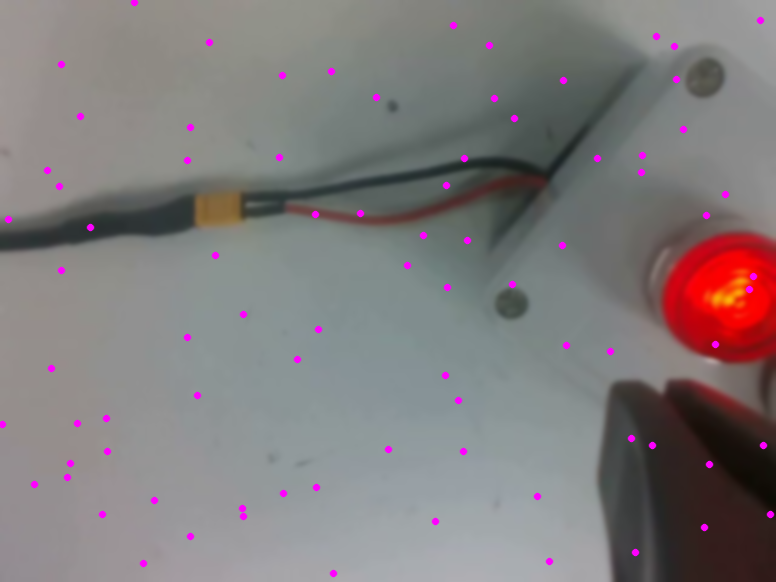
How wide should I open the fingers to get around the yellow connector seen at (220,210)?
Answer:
11 mm
